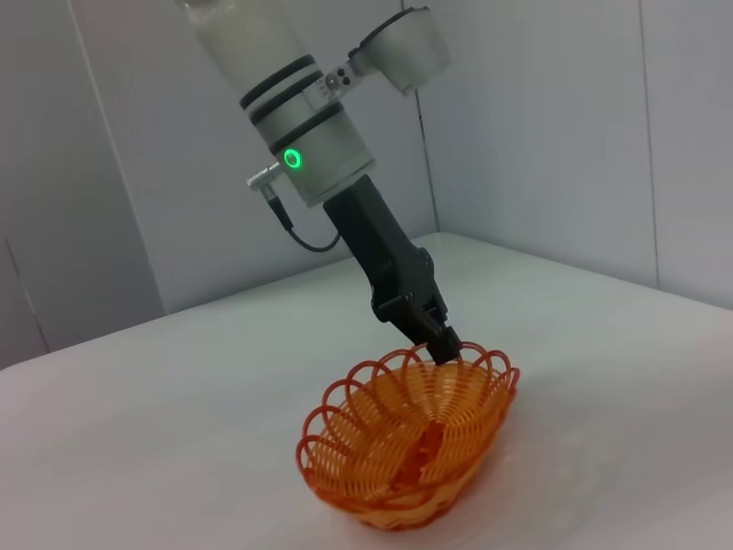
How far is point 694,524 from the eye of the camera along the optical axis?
35.6cm

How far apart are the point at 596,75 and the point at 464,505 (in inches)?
16.43

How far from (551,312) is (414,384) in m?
0.220

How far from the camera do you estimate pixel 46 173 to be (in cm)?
103.8

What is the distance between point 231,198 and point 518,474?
0.568 meters

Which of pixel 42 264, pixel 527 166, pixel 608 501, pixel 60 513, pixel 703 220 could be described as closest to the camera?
pixel 608 501

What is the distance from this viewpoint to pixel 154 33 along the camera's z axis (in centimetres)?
79.6

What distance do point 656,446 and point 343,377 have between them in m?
0.262

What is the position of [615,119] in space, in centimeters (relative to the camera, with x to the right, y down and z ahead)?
(21.8, -14.2, 63.0)

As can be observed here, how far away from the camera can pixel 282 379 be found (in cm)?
61.5

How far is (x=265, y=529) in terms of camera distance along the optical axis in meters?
0.419

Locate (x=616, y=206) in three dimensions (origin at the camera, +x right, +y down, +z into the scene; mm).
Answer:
(231, -67, 663)

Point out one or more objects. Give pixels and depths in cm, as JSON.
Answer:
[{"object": "basket", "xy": [407, 442], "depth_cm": 44.5}]

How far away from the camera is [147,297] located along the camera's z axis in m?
1.140

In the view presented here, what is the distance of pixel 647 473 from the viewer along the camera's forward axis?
0.401 meters

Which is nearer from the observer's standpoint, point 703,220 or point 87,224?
point 703,220

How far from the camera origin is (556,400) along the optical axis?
1.626 ft
